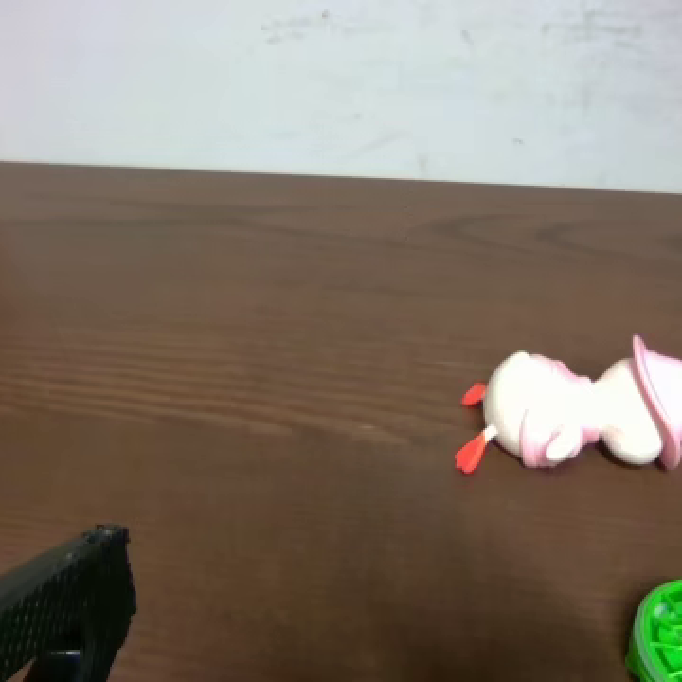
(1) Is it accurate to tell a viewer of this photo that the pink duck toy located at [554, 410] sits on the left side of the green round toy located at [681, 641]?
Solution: yes
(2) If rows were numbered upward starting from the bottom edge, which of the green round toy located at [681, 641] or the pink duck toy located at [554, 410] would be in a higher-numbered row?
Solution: the pink duck toy
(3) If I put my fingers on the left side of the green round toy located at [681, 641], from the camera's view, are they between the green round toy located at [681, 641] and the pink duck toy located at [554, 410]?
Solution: yes
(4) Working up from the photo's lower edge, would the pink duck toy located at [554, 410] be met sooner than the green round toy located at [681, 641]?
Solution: no
